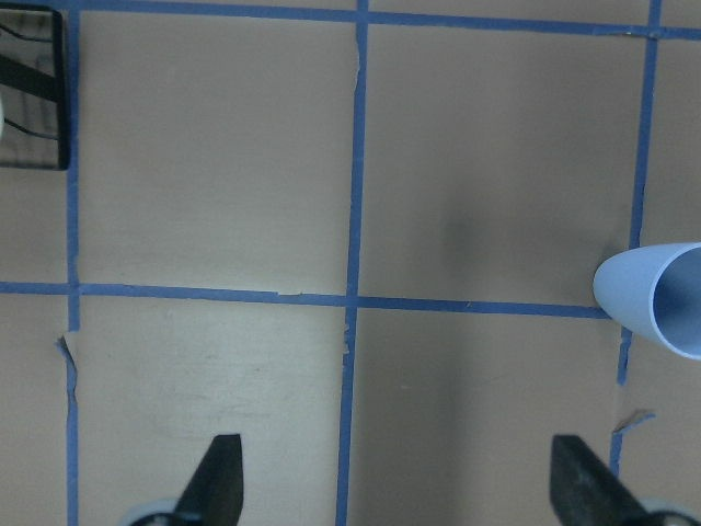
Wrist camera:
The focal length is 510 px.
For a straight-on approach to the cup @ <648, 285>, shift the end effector one hundred eighty millimetres to the right and twenty-four millimetres up.
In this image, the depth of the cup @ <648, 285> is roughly three hundred thirty-three millimetres.
